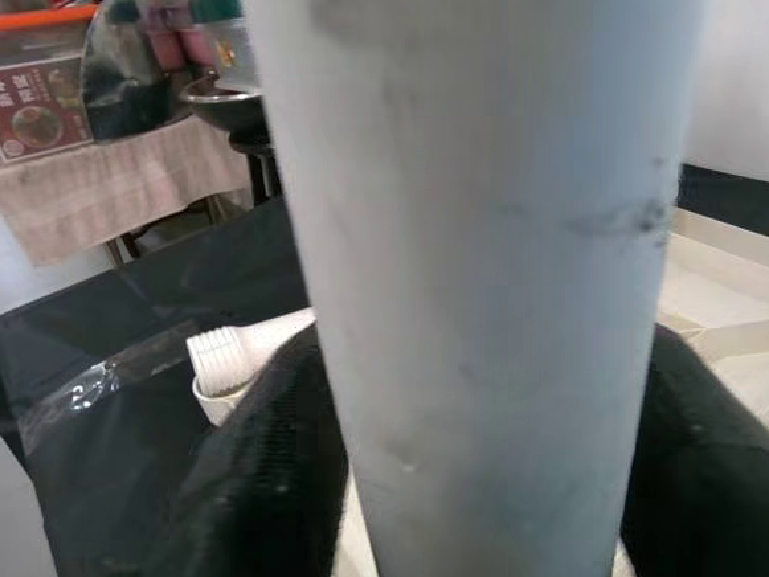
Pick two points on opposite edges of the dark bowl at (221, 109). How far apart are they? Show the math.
True size ≈ 6.9 cm
Edges: (215, 126), (230, 90)
Size in the image = √((230 - 215)² + (126 - 90)²) = 39 px
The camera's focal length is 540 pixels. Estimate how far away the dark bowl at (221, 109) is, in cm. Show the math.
Distance from the camera = focal length × true size / size in the image = 540 × 6.9 / 39 = 95.5 cm
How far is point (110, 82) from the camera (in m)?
1.007
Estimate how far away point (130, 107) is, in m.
1.033
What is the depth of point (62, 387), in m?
0.463
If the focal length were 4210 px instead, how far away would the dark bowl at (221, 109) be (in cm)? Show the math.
Distance from the camera = focal length × true size / size in the image = 4210 × 6.9 / 39 = 744.8 cm
